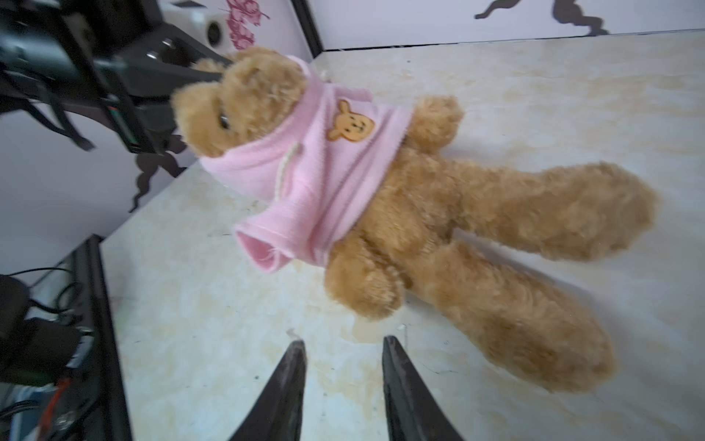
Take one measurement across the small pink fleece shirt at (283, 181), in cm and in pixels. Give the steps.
Actual size: about 12.5 cm
Edges: (240, 244), (348, 88)
Size in the image = sqrt((348 - 240)^2 + (244 - 88)^2) = 190 px
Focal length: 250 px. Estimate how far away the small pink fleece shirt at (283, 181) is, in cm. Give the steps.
Distance from the camera = focal length * actual size / size in the image = 250 * 12.5 / 190 = 16.4 cm
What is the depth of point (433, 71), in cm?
44.9
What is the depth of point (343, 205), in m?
0.16
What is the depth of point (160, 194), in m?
0.55
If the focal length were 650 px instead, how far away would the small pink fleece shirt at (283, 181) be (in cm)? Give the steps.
Distance from the camera = focal length * actual size / size in the image = 650 * 12.5 / 190 = 42.8 cm
